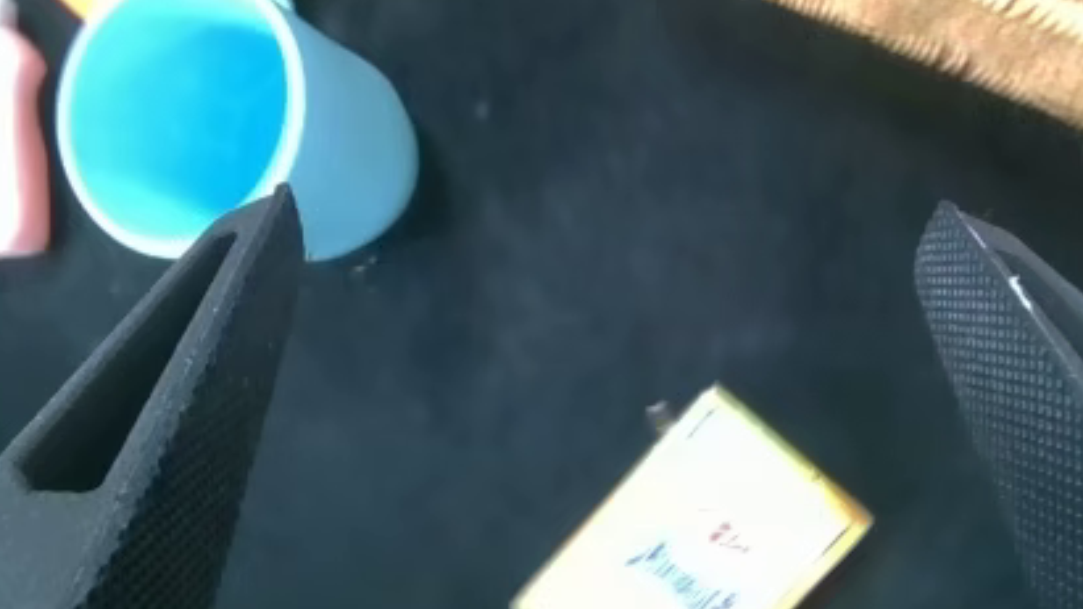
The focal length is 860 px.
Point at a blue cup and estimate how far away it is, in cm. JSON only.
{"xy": [220, 104], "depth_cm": 28.4}
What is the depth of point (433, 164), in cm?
31.4
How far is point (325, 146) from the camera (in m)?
0.24
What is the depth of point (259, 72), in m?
0.29
